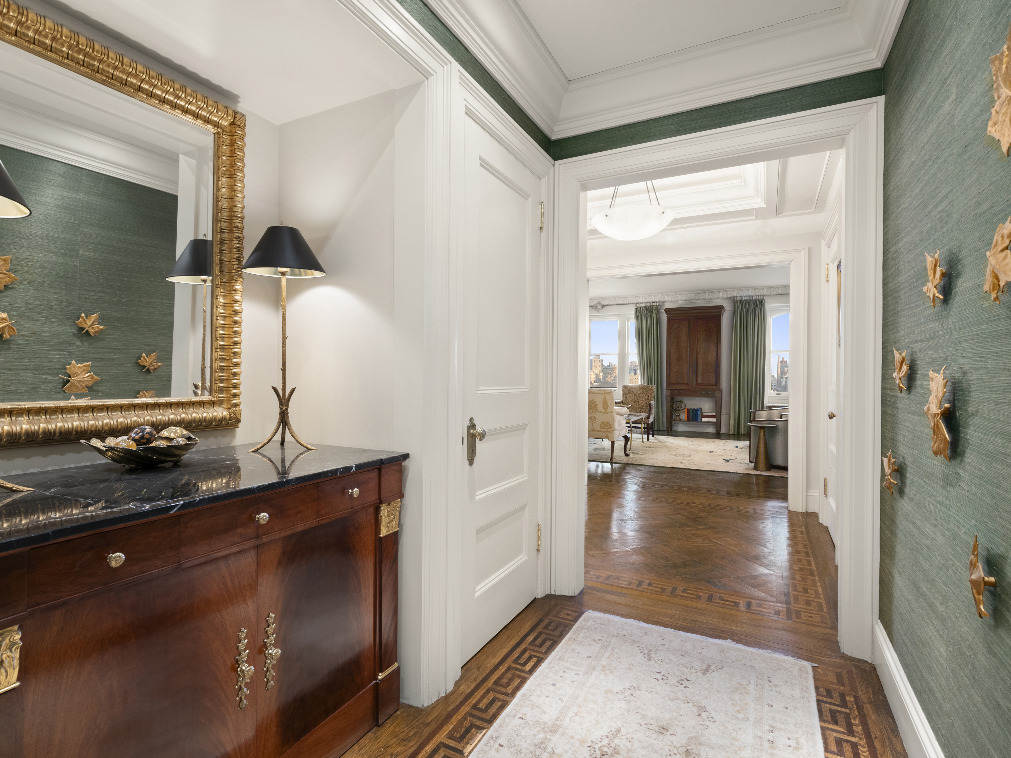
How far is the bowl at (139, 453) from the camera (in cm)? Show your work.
Opposite edges: (80, 442), (198, 439)
True size ≈ 35.4 cm
Apparent size = √((198 − 80)² + (442 − 439)²) = 118 px
Focal length ≈ 510 px
Depth = focal length × true size ÷ apparent size = 510 × 35.4 ÷ 118 = 153.0 cm
